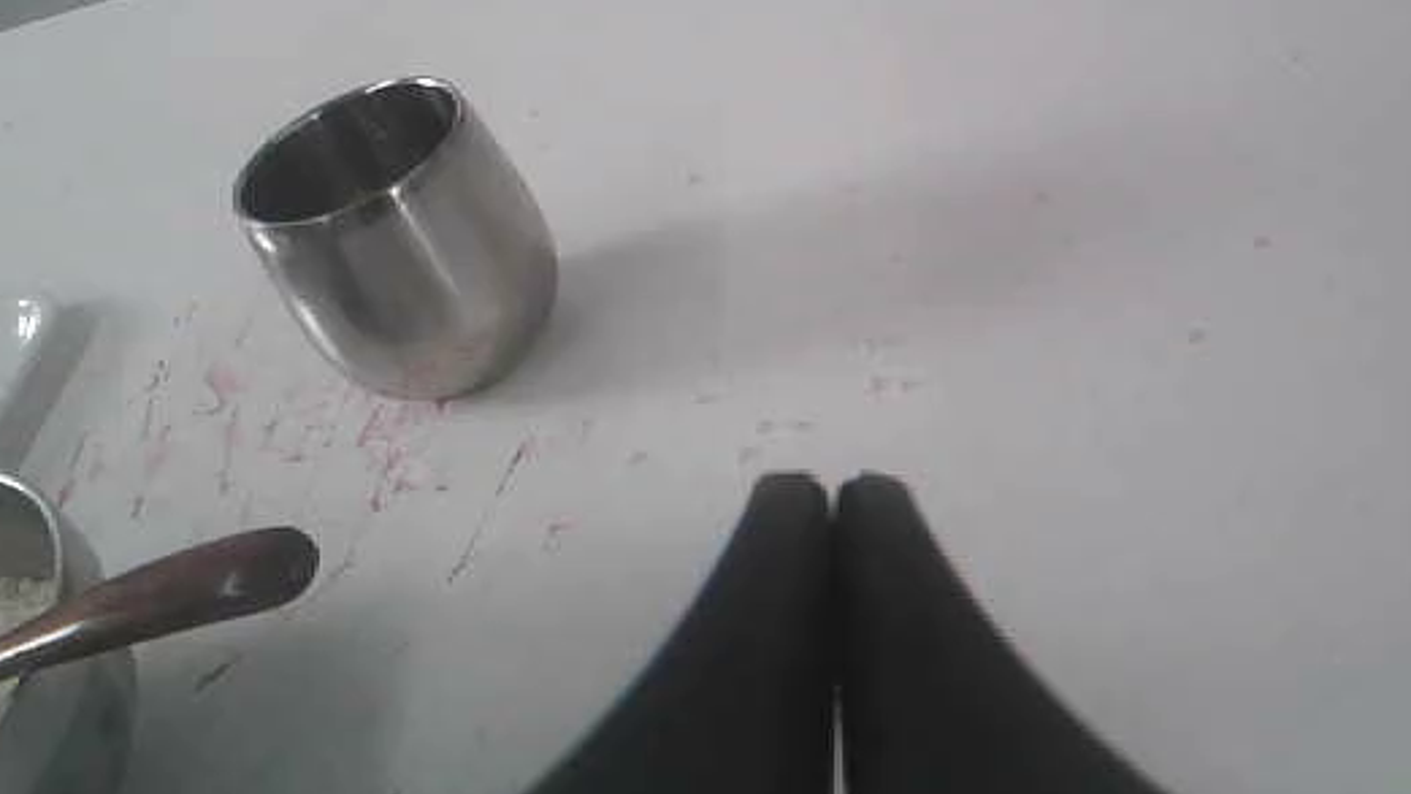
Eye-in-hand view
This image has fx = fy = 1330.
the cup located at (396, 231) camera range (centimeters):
36
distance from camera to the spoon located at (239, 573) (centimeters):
25
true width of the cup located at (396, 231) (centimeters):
7
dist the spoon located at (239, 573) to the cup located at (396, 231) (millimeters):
126
